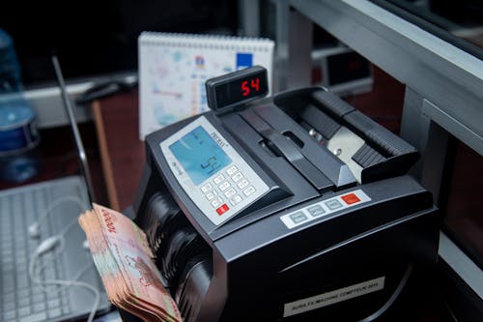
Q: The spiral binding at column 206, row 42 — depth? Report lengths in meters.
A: 1.183 meters
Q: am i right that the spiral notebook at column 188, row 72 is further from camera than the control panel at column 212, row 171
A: yes
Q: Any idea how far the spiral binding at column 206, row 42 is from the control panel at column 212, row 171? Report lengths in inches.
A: 14.1 inches
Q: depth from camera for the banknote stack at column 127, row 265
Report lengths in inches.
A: 33.6 inches
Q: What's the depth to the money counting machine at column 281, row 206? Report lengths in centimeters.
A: 82.3 centimeters
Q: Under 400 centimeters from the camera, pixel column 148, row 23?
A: yes
